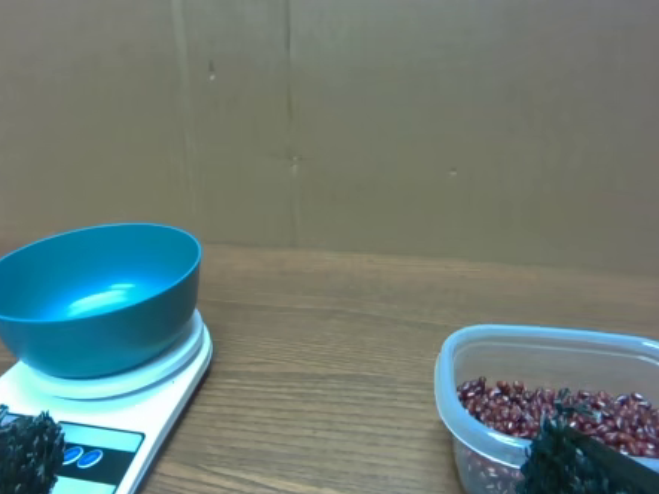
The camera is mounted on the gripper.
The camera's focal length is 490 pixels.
- Of the two upright gridlines in a rule-of-thirds overlay, which one, left or right, is closer to the blue bowl at 85,298?
- left
- Would someone who claims the white scale at 115,411 lies right of the image centre be mistaken?
- yes
